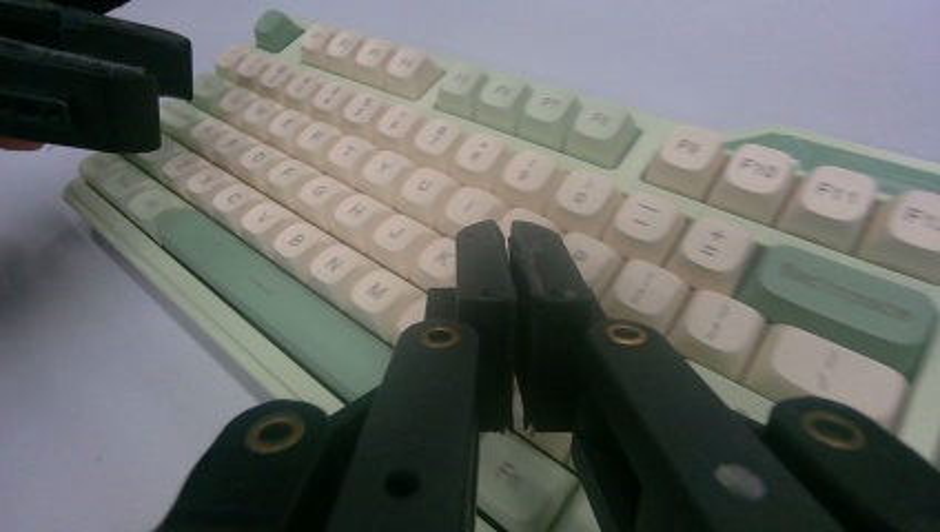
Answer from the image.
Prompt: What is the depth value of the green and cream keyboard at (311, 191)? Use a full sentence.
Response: The image puts the green and cream keyboard at (311, 191) at a depth of 16.6 centimetres.

